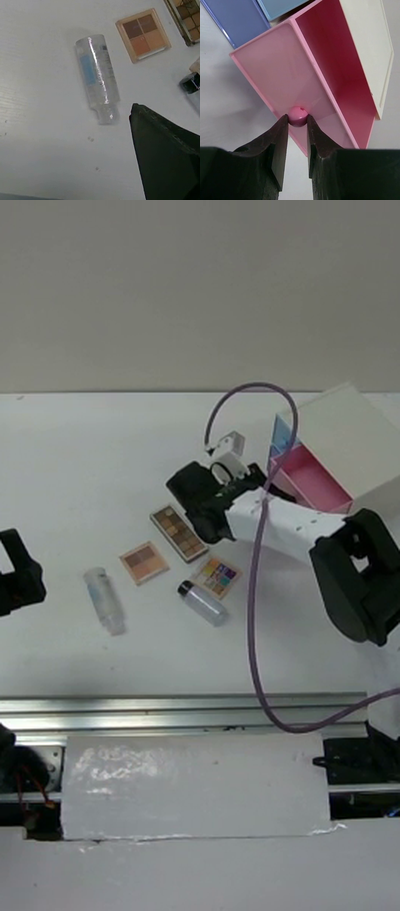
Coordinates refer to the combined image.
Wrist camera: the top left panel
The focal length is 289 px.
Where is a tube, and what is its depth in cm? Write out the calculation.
Position in the image: (99, 77)
Edge pixels: (87, 37), (110, 123)
Span in the image = √((110 - 87)² + (123 - 37)²) = 89 px
Real span ≈ 12.5 cm
Depth = focal length · real span / span in the image = 289 · 12.5 / 89 = 40.6 cm
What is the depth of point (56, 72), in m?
0.401
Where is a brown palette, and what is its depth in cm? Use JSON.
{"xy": [184, 5], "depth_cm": 45.9}
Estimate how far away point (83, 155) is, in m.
0.390
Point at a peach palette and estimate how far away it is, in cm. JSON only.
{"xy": [144, 35], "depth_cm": 43.4}
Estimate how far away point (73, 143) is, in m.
0.391
